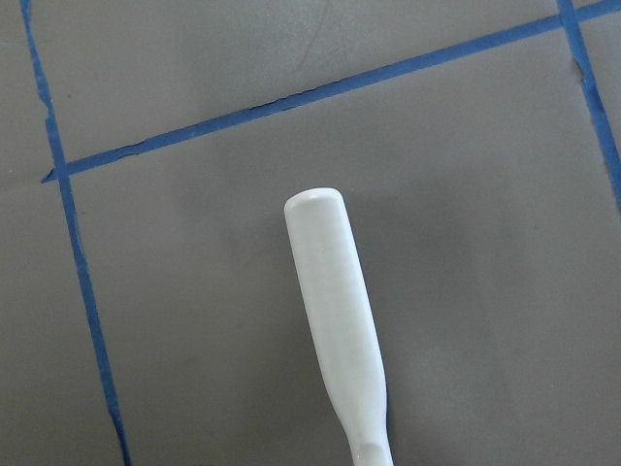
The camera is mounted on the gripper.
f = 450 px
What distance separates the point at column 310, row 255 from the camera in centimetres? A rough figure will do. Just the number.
28
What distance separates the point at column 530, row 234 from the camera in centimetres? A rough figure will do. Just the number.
32
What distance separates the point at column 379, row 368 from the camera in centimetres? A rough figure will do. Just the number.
28
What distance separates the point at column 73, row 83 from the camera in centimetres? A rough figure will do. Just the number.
37
